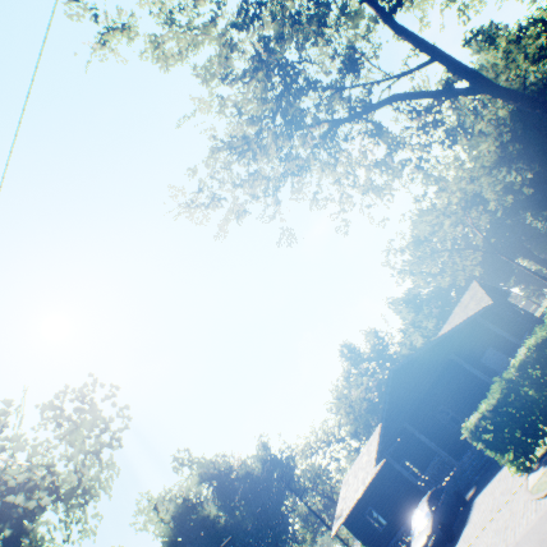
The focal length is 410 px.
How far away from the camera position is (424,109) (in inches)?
748

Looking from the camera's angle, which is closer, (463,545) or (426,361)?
(463,545)

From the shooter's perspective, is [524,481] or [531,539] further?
[524,481]

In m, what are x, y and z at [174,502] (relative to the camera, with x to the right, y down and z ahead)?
(-17.43, 40.81, 71.43)

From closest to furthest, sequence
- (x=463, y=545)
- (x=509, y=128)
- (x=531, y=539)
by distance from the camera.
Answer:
(x=531, y=539), (x=463, y=545), (x=509, y=128)

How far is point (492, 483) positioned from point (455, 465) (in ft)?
18.0

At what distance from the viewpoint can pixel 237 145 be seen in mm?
18142

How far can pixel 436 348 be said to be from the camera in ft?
73.9

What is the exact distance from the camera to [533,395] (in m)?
13.4

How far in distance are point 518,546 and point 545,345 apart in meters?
5.95

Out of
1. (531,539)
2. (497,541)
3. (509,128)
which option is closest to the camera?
(531,539)

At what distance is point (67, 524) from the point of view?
52.8ft

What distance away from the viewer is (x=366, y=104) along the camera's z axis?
71.0 feet

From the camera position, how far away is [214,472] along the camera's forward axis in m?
76.4

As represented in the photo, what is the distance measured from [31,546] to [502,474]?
20.2 metres

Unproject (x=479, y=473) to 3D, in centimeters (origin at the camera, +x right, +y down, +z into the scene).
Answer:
(1044, 1011, 2004)

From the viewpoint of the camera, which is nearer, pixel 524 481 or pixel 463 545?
pixel 524 481

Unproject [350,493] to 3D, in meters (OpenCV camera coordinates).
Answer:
(6.16, 17.48, 31.57)

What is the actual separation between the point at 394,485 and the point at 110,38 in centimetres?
3110

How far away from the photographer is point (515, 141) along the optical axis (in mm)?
45046

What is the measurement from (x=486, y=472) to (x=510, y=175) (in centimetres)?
4076

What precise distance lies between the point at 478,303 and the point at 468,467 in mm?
10300

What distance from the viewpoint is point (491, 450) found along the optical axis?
1287 centimetres
